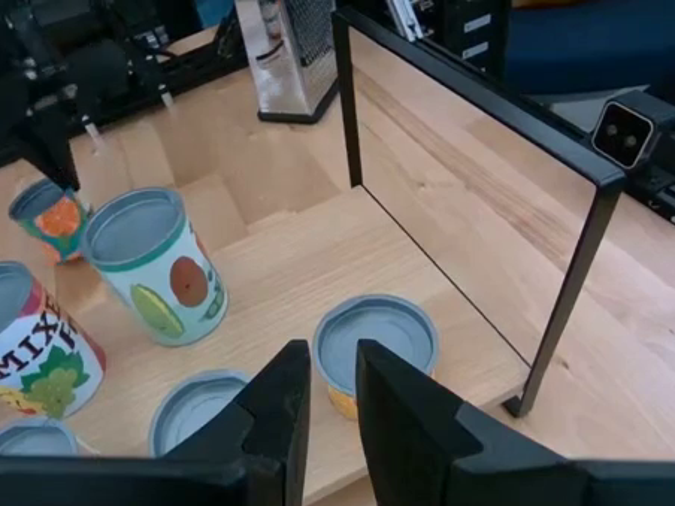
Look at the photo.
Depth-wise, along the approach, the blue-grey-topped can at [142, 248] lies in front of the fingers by 16.6 centimetres.
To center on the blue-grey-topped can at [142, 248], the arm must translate left.
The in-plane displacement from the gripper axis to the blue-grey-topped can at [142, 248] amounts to 9.2 centimetres left and 2.5 centimetres down.
